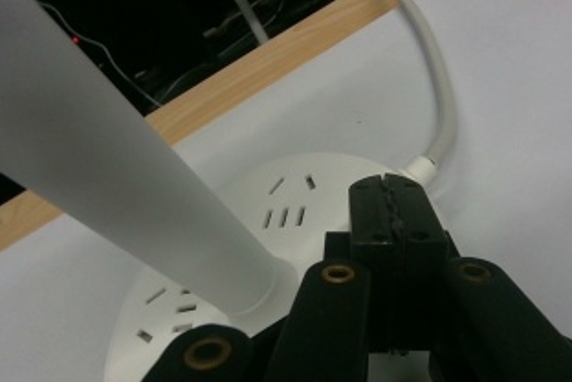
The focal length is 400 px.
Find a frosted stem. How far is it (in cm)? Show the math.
Position in the image: (94, 160)
Endpoints: (46, 199), (139, 113)
Span in the image = √((139 − 46)² + (199 − 113)²) = 127 px
Real span ≈ 2.2 cm
Depth = focal length × real span / span in the image = 400 × 2.2 / 127 = 6.9 cm
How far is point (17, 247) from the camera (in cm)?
24.2
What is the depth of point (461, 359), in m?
0.07
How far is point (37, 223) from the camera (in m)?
0.28
